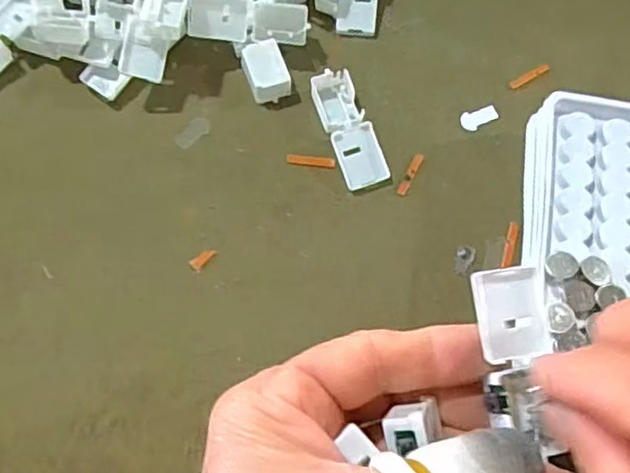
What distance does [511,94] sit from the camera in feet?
0.989

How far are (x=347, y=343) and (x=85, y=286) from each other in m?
0.130

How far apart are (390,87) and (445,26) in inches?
1.87

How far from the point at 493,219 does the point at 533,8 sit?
12.0 cm

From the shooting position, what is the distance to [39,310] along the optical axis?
0.851 ft

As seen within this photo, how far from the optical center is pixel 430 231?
0.905 feet

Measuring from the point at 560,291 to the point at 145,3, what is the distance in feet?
0.697

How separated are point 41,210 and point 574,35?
26.6cm

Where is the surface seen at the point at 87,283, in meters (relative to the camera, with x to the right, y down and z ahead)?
(-0.095, 0.020, 0.264)

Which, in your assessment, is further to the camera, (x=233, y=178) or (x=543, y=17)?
(x=543, y=17)

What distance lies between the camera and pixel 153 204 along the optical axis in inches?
10.90

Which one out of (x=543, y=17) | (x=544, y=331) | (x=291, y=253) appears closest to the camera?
(x=544, y=331)

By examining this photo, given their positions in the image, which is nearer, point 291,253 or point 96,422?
point 96,422

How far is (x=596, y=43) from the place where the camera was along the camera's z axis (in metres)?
0.315

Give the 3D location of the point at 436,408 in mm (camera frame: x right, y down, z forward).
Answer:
(38, 53, 198)

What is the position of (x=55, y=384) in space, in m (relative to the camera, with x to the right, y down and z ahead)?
(-0.102, 0.058, 0.248)

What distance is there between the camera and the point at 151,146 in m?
0.288

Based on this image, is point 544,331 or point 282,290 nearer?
point 544,331

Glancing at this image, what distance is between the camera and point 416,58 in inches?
12.21

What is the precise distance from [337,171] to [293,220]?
3.0 centimetres

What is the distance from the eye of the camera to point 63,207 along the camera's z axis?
0.906 ft

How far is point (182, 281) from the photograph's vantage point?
265 mm

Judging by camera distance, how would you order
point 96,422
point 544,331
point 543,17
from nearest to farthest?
point 544,331
point 96,422
point 543,17
